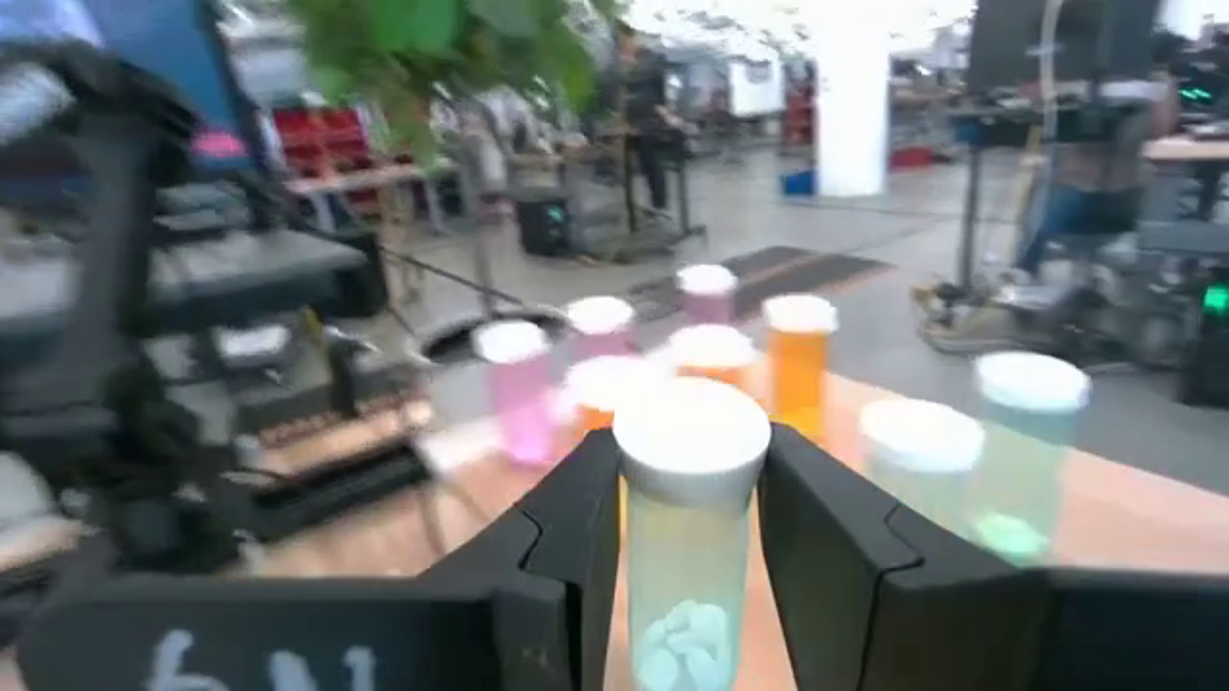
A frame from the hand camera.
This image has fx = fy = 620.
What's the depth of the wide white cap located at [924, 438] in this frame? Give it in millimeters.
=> 155 mm.
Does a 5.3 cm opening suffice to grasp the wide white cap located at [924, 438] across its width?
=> Yep.
